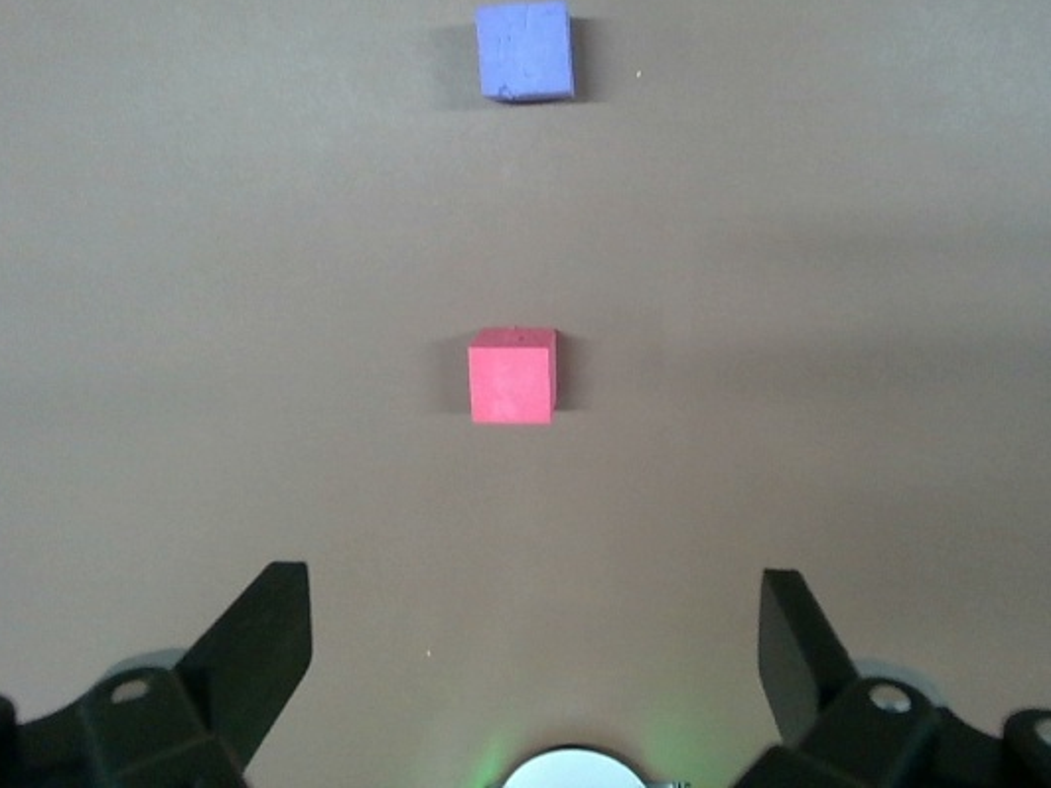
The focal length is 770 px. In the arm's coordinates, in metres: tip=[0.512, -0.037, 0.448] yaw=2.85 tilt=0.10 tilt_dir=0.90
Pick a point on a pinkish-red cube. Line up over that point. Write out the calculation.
Pinkish-red cube: at (511, 377)
Going straight down, the gripper lands at: (592, 298)
Error right in the image ≈ -0.058 m
Error up in the image ≈ -0.049 m
Image right, in the arm's axes = (cos(yaw), sin(yaw)) = (cos(2.85), sin(2.85)) = (-0.958, 0.287)
Image up, in the arm's axes = (-sin(yaw), cos(yaw)) = (-0.287, -0.958)
Move = error right × image right + error up × image up = -0.058 × (-0.958, 0.287) + (-0.049) × (-0.287, -0.958) = (0.070, 0.030) m
Goal = tip + move = (0.512, -0.037) + (0.070, 0.030) = (0.582, -0.007) m
Distance to move = √(0.070² + 0.030²) = 0.076 m
Already lined up (within 0.02 m)? 0.076 ≥ 0.02, so no
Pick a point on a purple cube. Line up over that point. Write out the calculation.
Purple cube: at (523, 50)
Going straight down, the gripper lands at: (592, 298)
Error right in the image ≈ -0.041 m
Error up in the image ≈ 0.179 m
Image right, in the arm's axes = (cos(yaw), sin(yaw)) = (cos(2.85), sin(2.85)) = (-0.958, 0.287)
Image up, in the arm's axes = (-sin(yaw), cos(yaw)) = (-0.287, -0.958)
Move = error right × image right + error up × image up = -0.041 × (-0.958, 0.287) + 0.179 × (-0.287, -0.958) = (-0.012, -0.183) m
Goal = tip + move = (0.512, -0.037) + (-0.012, -0.183) = (0.500, -0.220) m
Distance to move = √((-0.012)² + (-0.183)²) = 0.183 m
Already lined up (within 0.02 m)? 0.183 ≥ 0.02, so no
